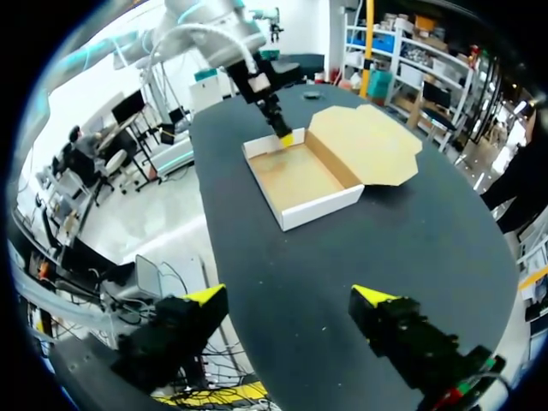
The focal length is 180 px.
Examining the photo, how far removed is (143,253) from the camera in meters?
1.06

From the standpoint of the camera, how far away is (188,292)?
833mm

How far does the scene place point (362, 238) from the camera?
257 mm

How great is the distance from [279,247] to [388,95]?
3.07m

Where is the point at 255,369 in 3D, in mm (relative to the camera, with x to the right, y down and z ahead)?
(-39, 189, 165)

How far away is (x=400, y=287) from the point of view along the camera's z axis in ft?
0.69

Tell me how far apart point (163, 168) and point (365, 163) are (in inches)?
69.38

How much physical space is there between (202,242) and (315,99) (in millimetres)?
1056

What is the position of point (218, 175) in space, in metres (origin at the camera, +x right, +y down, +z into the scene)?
(-0.143, -0.094, 0.351)

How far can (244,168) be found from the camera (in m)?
0.35

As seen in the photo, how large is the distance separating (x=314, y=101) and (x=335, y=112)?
279 mm

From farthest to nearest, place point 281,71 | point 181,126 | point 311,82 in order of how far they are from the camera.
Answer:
point 181,126
point 311,82
point 281,71

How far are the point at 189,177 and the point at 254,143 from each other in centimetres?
143.2

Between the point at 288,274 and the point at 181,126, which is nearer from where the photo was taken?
the point at 288,274

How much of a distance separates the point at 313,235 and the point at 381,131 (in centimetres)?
26.0

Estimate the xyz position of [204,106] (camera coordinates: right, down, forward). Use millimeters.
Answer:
(-1311, -1805, 2222)

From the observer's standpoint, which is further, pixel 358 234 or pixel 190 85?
pixel 190 85

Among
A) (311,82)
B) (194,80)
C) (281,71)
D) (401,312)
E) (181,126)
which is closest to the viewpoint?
(401,312)

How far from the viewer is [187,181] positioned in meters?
1.45

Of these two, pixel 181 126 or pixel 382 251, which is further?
pixel 181 126

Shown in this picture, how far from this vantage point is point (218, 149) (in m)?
0.40

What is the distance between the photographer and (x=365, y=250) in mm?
247

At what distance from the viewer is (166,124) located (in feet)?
4.09
